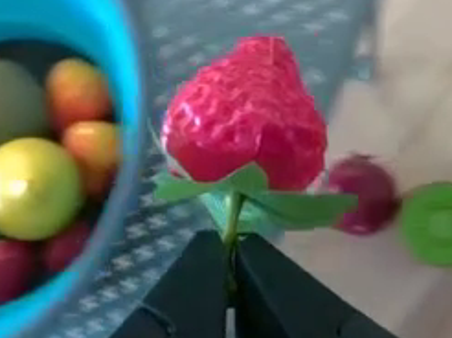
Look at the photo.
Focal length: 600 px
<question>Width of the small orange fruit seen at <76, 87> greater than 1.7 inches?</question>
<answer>no</answer>
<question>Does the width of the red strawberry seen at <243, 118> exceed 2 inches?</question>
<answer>no</answer>
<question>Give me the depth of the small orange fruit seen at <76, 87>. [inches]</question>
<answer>10.8 inches</answer>
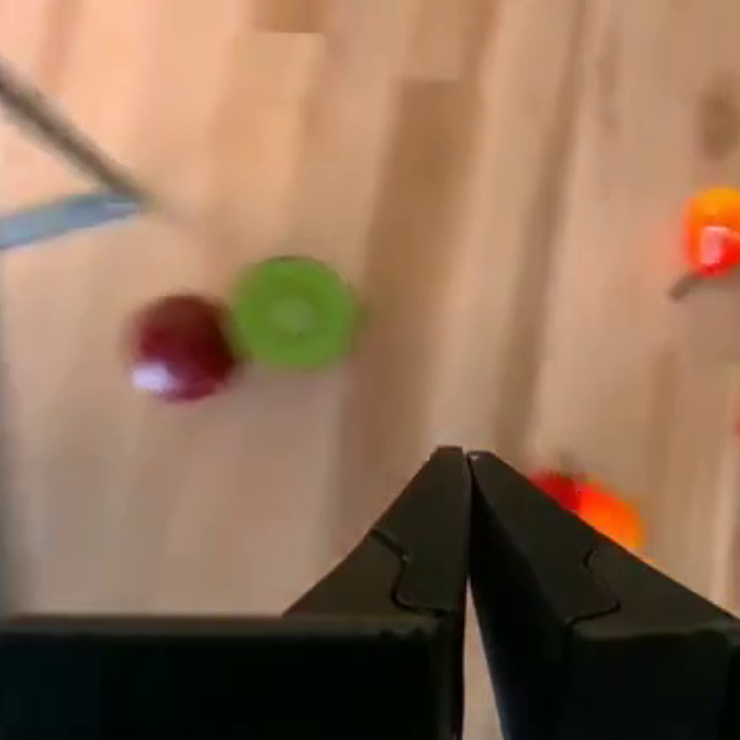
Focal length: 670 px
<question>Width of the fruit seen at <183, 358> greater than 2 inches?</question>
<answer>no</answer>
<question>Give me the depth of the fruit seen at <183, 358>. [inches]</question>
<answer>10.6 inches</answer>
